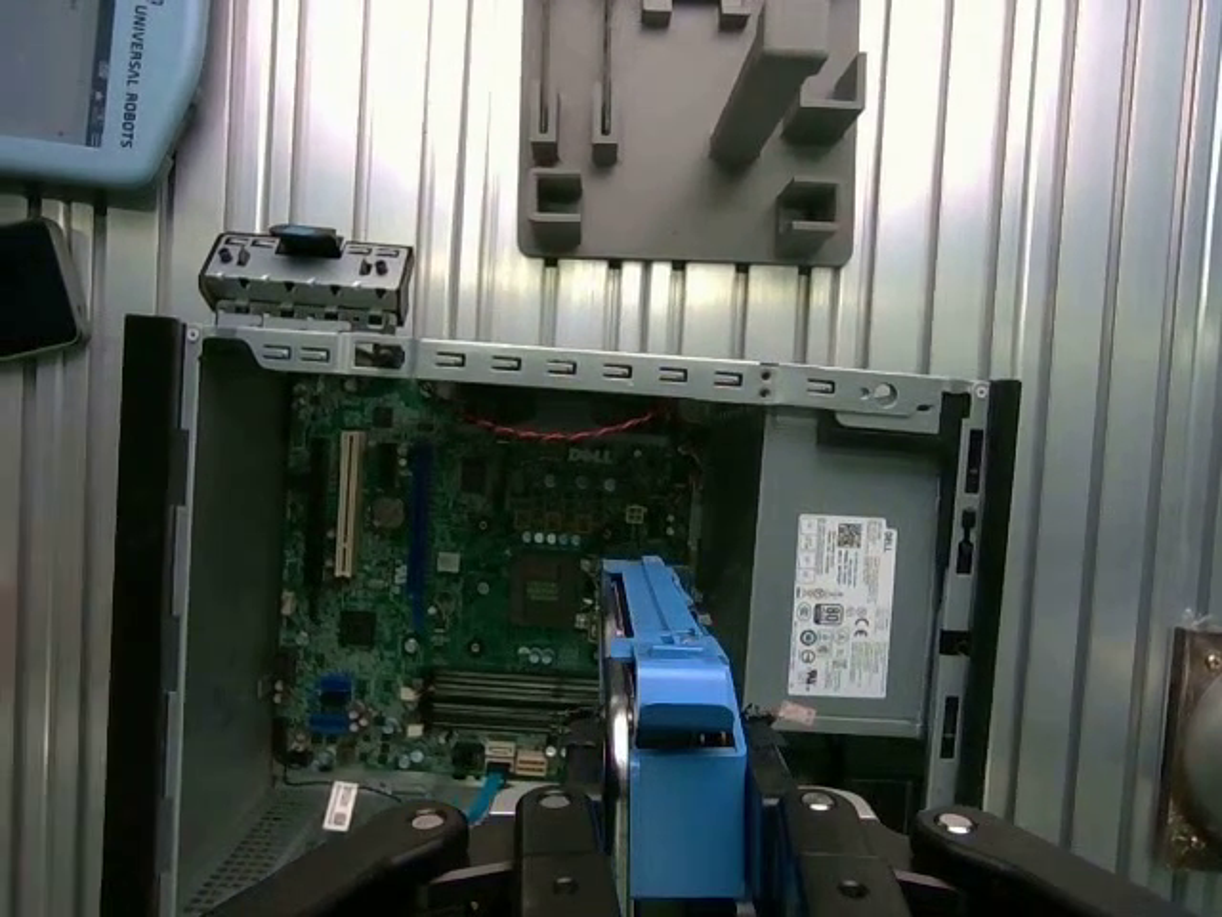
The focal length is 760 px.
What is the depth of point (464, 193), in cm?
46.6
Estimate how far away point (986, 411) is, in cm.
30.9
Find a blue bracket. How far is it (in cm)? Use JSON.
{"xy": [690, 746], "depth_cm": 13.6}
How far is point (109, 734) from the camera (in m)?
0.298
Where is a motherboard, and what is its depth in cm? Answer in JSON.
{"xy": [455, 516], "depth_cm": 45.5}
